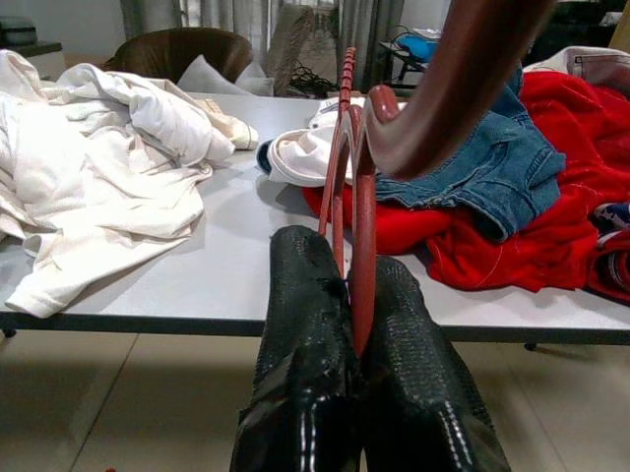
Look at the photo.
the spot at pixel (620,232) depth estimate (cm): 31.5
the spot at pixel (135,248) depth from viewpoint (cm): 31.6
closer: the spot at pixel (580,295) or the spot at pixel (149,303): spot at pixel (149,303)
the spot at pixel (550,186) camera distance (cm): 31.8
